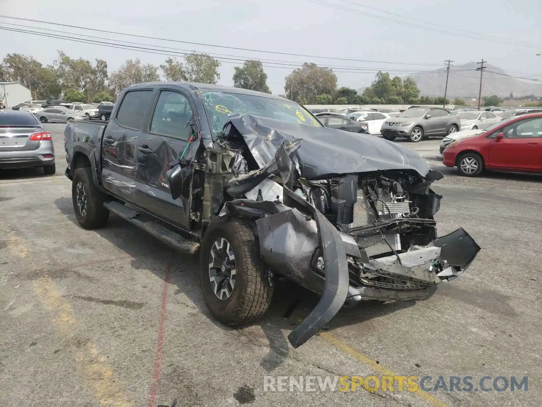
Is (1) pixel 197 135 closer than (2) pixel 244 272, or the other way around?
(2) pixel 244 272

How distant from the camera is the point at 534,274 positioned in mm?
4660

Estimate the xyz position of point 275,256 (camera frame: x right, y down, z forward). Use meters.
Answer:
(0.03, 0.37, 3.01)

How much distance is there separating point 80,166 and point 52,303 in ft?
9.96

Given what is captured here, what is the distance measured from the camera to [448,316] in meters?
3.71

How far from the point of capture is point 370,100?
73.6 meters

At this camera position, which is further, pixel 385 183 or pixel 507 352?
pixel 385 183

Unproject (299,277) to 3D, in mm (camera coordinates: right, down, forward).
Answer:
(195, 510, 2990)

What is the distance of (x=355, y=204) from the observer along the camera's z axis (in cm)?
351

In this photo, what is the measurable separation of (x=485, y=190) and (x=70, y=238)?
8.08 m

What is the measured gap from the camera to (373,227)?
351 centimetres

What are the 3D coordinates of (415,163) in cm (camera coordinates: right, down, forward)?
(129, -35, 387)

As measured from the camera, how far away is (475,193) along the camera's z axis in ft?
29.3

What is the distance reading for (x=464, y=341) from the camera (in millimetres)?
3305

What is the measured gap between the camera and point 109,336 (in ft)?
10.8

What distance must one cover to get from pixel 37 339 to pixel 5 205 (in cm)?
532

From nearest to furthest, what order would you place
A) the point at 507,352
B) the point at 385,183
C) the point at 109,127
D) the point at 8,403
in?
1. the point at 8,403
2. the point at 507,352
3. the point at 385,183
4. the point at 109,127

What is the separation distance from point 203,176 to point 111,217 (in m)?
3.67

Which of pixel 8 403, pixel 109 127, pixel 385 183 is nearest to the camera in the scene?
pixel 8 403

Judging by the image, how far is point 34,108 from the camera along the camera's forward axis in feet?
151

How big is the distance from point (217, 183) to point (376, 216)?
1.36m

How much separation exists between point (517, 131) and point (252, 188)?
9007 mm
